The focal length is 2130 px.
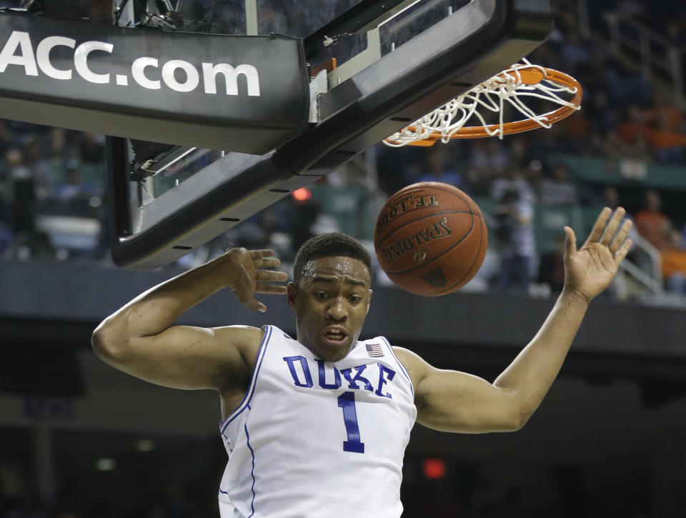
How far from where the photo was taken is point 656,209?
1855 centimetres

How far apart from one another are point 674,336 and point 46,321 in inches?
208

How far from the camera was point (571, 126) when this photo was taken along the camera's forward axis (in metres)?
22.2

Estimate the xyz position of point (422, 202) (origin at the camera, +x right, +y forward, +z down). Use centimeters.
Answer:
(23, 619, -16)

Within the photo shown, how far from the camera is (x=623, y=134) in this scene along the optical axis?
22.3m

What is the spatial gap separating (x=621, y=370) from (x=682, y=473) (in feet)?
20.8

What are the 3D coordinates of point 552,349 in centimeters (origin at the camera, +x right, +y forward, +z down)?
(58, 589, 25)

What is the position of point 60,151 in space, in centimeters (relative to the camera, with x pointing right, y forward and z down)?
(-206, 1552, -79)

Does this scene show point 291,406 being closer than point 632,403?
Yes

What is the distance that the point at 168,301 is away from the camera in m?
5.21

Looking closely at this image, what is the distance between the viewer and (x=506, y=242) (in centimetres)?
1633

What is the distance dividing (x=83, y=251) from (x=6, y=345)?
2.31 m

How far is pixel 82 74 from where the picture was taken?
4.46 m

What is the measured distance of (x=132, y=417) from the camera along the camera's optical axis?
73.0 feet

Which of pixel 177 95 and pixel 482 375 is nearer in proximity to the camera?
pixel 177 95

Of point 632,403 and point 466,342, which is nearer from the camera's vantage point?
point 466,342

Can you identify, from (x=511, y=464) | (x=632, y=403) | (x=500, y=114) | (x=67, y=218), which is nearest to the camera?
(x=500, y=114)

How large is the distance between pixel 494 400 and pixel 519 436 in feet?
62.4

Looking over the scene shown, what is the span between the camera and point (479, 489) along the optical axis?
26.1 metres

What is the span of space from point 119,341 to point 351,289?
0.63 m

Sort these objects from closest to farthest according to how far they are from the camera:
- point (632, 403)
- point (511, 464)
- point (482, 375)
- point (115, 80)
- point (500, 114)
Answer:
point (115, 80) → point (500, 114) → point (482, 375) → point (632, 403) → point (511, 464)

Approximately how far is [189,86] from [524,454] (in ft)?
71.3

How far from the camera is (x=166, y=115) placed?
180 inches
